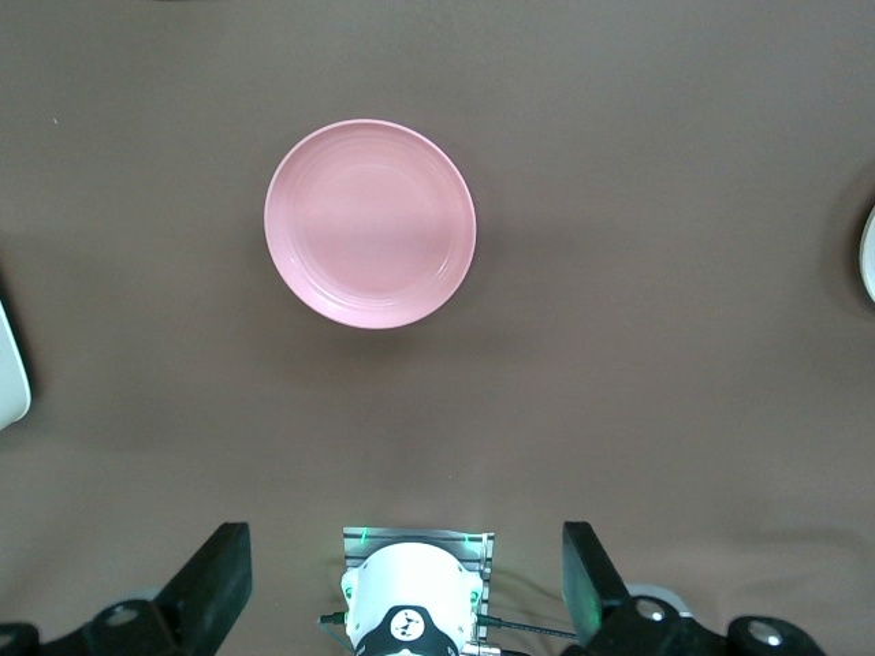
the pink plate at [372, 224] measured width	19.8 cm
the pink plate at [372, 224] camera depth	51.8 cm
